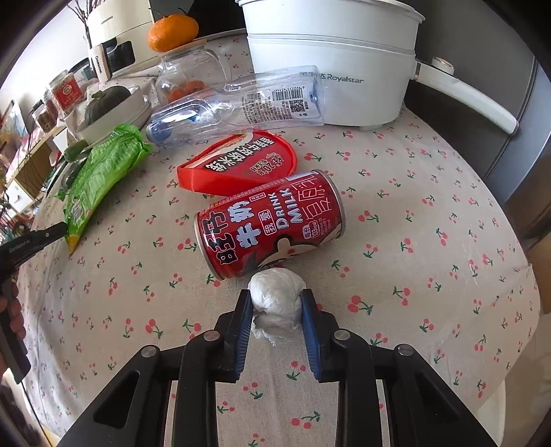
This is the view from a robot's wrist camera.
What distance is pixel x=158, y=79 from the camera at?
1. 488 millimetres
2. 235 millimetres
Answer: 2.
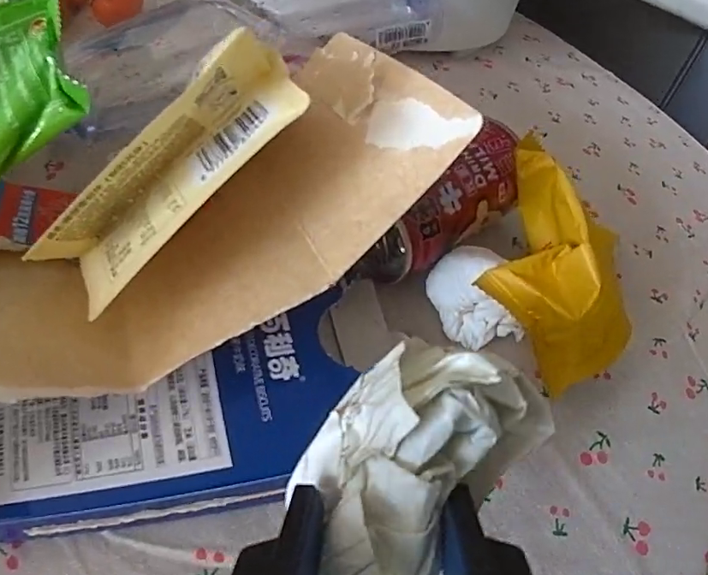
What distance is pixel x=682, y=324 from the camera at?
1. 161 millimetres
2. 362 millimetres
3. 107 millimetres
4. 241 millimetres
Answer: 4.
